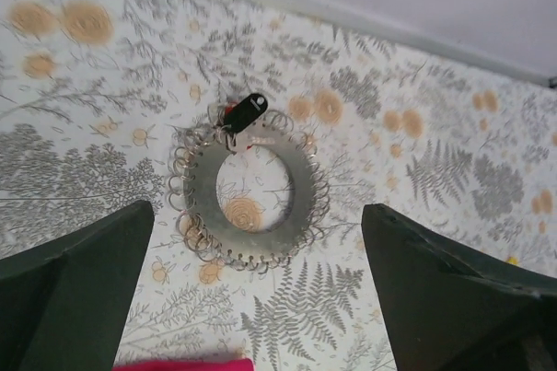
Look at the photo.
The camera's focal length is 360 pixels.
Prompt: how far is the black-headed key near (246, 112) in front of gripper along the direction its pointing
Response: About 0.173 m.

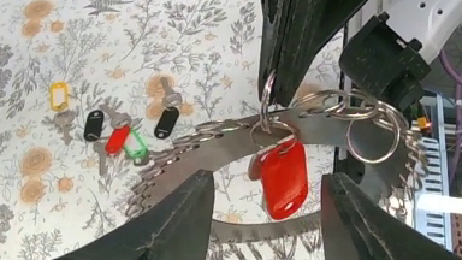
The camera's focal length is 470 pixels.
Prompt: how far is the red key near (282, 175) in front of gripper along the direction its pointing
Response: About 0.024 m.

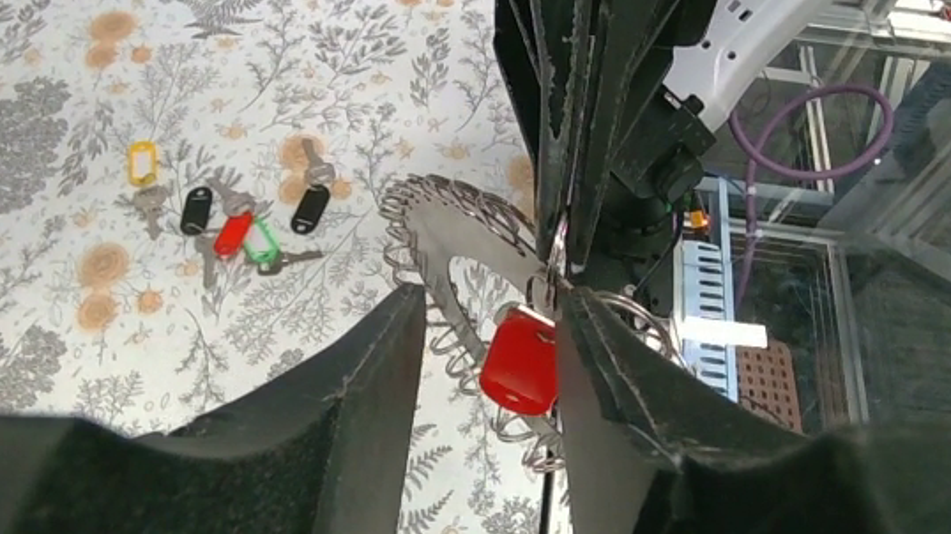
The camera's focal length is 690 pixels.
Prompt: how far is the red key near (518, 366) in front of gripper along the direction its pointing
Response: About 0.005 m.

